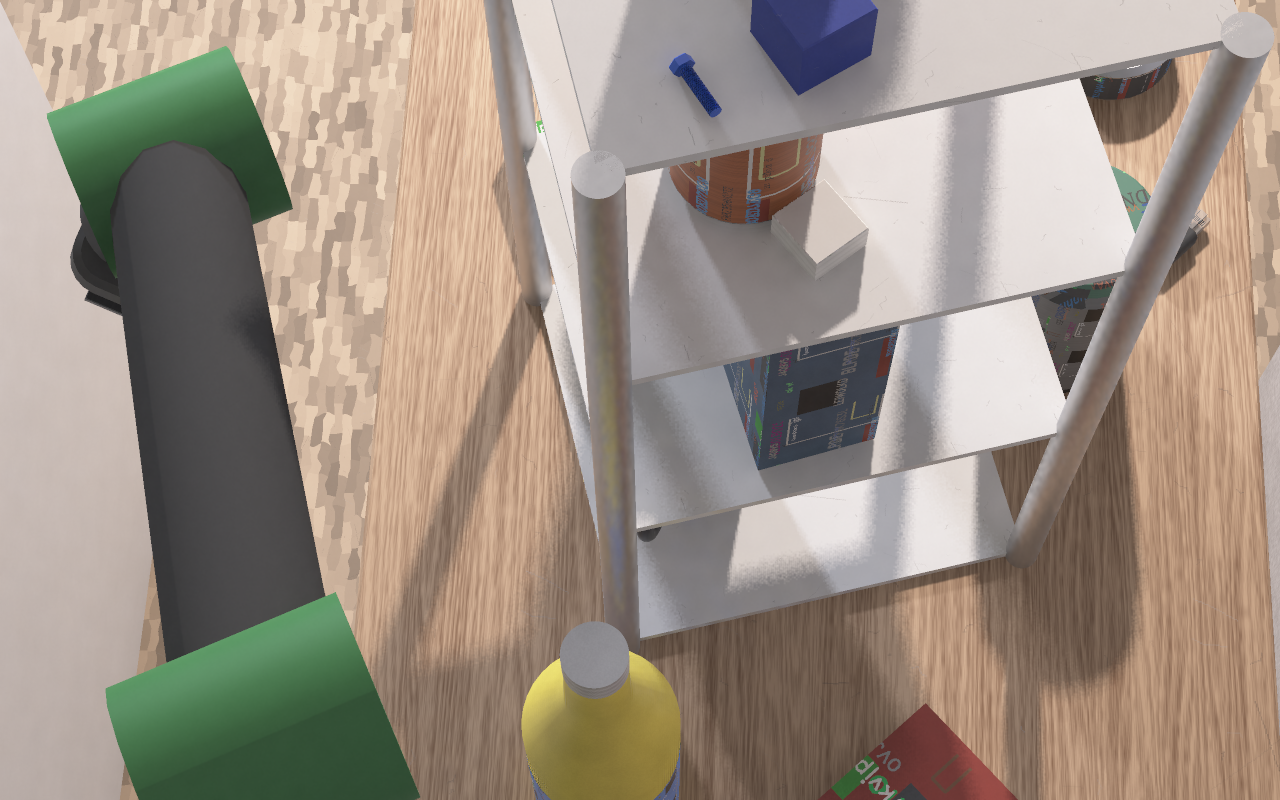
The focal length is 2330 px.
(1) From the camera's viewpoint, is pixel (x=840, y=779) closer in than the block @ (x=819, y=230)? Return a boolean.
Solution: false
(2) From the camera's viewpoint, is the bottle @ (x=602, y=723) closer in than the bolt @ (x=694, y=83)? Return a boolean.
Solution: false
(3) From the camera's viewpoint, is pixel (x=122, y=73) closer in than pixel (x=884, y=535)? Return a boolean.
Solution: false
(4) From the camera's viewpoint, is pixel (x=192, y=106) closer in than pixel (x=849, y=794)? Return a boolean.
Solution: true
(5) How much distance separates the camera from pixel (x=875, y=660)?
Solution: about 4.3 ft
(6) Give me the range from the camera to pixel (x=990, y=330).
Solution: about 3.9 ft
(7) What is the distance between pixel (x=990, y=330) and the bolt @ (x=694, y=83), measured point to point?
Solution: about 1.4 ft
